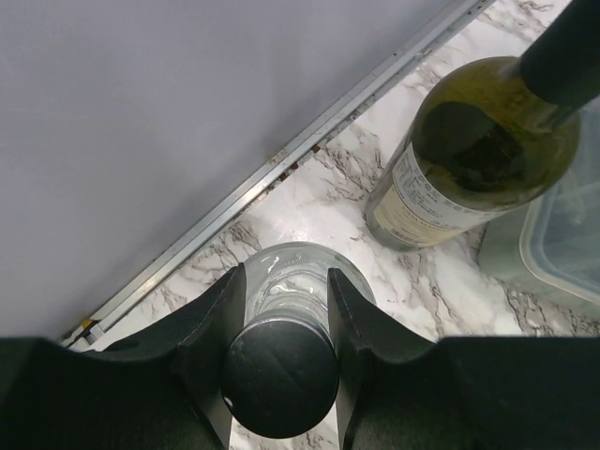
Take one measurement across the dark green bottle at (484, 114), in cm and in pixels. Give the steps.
True size ≈ 6.9 cm
Edges: (457, 69), (534, 198)
Size in pixels = √((534 − 457)² + (198 − 69)²) = 150 px
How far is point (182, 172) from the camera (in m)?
0.293
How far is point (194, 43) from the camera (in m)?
0.200
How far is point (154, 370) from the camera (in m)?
0.054
